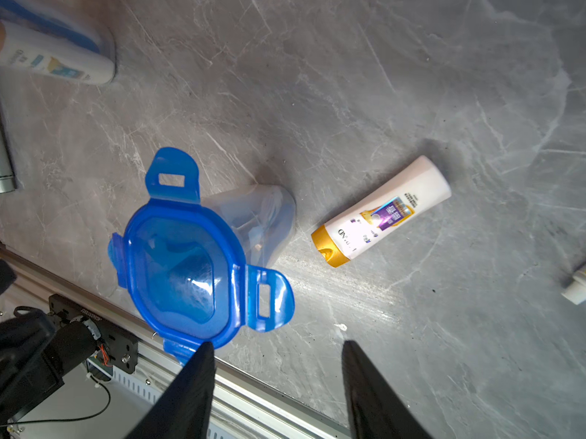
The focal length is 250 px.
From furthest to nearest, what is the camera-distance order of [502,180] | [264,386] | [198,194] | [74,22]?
[264,386] → [74,22] → [502,180] → [198,194]

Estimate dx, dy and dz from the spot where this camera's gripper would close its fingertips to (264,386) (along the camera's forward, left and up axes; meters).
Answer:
(0.240, 0.035, -0.162)

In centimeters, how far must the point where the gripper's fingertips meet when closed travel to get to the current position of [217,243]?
5.6

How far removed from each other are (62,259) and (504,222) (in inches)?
23.73

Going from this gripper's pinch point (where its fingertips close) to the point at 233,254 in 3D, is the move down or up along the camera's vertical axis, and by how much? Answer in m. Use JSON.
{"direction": "up", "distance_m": 0.032}

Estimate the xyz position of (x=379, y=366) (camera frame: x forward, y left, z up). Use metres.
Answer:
(0.280, -0.093, -0.150)

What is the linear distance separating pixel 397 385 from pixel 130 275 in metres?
0.284

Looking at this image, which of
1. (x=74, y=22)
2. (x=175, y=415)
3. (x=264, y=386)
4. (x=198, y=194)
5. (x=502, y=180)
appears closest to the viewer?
(x=175, y=415)

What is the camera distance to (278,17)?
0.737 feet

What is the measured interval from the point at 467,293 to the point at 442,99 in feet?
0.531

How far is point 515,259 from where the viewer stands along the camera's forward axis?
0.221 m

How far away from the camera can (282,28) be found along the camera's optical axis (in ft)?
0.742

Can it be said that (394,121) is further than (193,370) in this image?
Yes

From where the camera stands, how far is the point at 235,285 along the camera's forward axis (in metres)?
0.124

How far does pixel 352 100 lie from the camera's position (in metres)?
0.225

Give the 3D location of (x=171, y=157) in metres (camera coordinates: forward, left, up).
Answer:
(0.120, 0.061, 0.029)

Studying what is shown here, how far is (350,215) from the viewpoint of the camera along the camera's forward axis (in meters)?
0.226

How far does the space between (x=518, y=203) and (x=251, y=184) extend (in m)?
0.237

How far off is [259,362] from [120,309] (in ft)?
0.811

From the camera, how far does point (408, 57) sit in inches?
8.15

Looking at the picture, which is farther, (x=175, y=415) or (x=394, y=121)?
(x=394, y=121)

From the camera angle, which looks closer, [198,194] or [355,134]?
[198,194]

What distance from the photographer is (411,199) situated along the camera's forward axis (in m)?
0.206

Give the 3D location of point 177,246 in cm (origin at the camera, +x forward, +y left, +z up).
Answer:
(13.1, 6.3, -1.4)

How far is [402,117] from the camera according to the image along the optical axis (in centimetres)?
21.8

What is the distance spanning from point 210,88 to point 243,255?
0.687 ft

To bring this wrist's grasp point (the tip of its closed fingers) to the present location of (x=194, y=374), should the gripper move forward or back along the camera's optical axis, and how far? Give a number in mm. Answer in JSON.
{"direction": "back", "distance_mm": 21}
